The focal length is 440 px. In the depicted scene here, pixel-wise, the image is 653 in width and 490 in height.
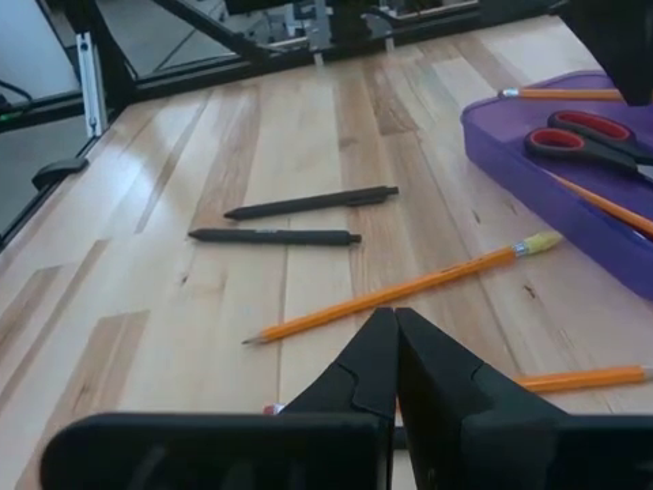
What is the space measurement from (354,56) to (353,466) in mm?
699

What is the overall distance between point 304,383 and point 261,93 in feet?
1.579

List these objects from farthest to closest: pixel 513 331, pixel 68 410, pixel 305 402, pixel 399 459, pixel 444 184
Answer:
pixel 444 184 > pixel 68 410 > pixel 513 331 > pixel 399 459 > pixel 305 402

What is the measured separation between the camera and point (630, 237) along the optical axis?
218 mm

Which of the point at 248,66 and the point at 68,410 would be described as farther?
the point at 248,66

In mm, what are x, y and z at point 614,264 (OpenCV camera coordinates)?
(161, 11, 237)

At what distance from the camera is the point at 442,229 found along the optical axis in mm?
310

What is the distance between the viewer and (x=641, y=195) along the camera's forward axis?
292 mm

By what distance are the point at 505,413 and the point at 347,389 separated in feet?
0.072

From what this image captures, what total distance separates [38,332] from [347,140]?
0.309 metres

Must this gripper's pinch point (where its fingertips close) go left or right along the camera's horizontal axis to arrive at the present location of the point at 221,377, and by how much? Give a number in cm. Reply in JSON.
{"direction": "left", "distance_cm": 7.6}

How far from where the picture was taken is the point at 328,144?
1.482 feet

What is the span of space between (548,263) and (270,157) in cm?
29.2

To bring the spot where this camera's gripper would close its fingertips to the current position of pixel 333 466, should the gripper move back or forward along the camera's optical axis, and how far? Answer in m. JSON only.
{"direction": "back", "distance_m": 0.072}

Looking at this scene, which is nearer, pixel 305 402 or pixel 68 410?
pixel 305 402

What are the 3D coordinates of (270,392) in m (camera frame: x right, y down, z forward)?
(-0.030, 0.078, 0.236)

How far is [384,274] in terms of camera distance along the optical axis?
0.944 feet

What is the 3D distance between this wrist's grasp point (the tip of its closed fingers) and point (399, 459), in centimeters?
11.5

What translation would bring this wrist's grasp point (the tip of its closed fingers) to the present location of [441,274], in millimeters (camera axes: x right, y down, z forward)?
(54, -1, 161)

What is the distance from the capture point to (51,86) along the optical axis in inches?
140.01

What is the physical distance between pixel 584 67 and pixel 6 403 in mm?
594

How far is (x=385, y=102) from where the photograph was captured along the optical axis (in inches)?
19.95

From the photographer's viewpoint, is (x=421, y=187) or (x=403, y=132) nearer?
(x=421, y=187)

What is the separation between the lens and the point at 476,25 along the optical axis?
65.4 centimetres

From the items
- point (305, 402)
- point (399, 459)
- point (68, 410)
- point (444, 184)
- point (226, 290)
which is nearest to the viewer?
point (305, 402)

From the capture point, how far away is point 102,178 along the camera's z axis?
1.648ft

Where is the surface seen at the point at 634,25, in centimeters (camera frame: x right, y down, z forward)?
(16.4, -11.7, 22.4)
